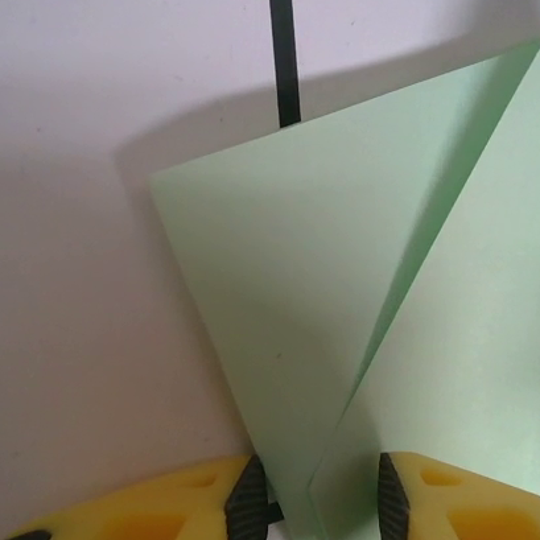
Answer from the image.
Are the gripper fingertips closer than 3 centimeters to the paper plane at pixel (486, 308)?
No.

